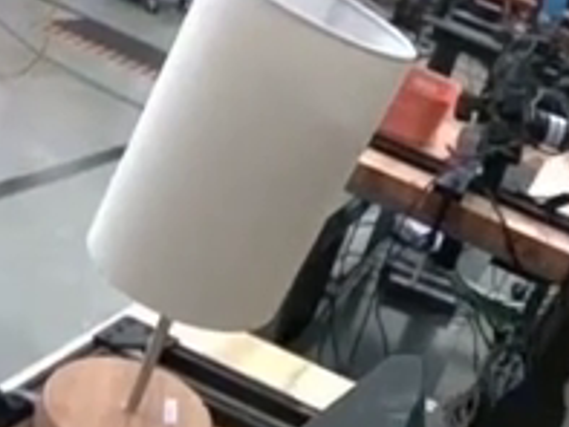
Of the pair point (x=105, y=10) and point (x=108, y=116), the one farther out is point (x=105, y=10).
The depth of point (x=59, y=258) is 3.05 m.
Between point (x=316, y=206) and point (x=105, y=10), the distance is 5.39 m.
